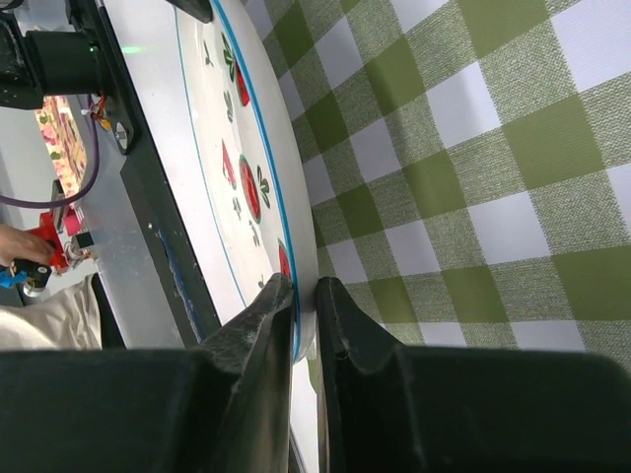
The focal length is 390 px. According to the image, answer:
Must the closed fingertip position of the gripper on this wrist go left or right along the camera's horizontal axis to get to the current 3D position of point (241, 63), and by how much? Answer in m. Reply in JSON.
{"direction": "left", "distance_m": 0.020}

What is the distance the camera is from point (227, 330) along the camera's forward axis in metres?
0.088

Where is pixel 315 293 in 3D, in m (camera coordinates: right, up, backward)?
(0.001, -0.021, -0.138)

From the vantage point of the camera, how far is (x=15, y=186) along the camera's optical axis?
1898 mm

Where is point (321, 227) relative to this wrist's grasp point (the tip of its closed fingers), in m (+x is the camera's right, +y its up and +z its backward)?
(0.008, 0.022, -0.081)

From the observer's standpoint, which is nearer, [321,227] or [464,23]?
[464,23]

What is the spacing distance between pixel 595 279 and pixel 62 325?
49.57 inches

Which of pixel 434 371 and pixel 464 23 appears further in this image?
pixel 464 23

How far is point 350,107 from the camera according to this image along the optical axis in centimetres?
18.8

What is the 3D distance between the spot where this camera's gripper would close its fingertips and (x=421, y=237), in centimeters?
6.2

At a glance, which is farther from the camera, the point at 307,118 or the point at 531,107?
the point at 307,118

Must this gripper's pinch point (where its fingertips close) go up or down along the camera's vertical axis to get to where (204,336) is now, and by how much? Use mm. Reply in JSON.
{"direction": "down", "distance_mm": 98}

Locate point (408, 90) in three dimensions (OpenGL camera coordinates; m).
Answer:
(0.040, 0.060, -0.161)

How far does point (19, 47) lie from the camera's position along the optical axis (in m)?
0.366

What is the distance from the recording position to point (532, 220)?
13.8 cm

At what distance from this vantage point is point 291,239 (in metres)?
0.131

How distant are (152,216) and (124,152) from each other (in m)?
0.079

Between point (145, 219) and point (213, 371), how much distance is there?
47.9 cm

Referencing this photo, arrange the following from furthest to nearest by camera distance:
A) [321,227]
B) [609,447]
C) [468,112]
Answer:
[321,227] → [468,112] → [609,447]

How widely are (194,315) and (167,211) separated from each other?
123 millimetres

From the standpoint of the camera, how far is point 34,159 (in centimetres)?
195.6

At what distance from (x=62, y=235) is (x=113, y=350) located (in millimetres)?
1090

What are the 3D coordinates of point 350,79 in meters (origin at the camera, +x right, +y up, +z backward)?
(0.018, 0.073, -0.183)

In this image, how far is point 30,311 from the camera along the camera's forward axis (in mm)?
1041

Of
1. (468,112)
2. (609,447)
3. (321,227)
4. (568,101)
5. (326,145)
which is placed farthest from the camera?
(321,227)

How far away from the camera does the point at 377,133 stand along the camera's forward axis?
180mm

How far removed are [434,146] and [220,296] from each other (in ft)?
0.896
